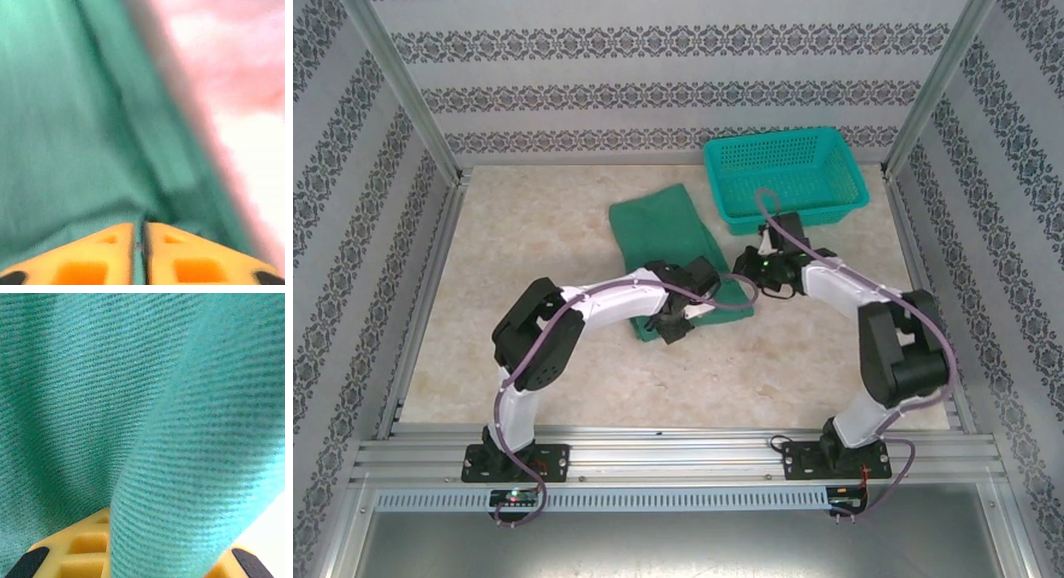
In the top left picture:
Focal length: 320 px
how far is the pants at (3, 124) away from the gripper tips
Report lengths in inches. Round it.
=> It's 6 inches.
